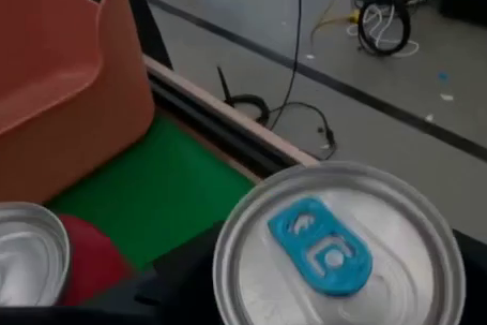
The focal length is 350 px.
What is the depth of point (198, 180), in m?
0.261
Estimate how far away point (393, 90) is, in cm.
162.4
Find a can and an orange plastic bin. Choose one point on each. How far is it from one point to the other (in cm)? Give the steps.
Can: at (339, 270), depth ≈ 7.1 cm
Orange plastic bin: at (20, 144), depth ≈ 20.8 cm
Difference in the image plane ≈ 17.4 cm
Depth difference = 20.8 - 7.1 = 13.7 cm
Total distance = √(difference in the image plane² + depth difference²) = √(17.4² + 13.7²) = 22.1 cm
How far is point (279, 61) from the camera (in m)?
1.848
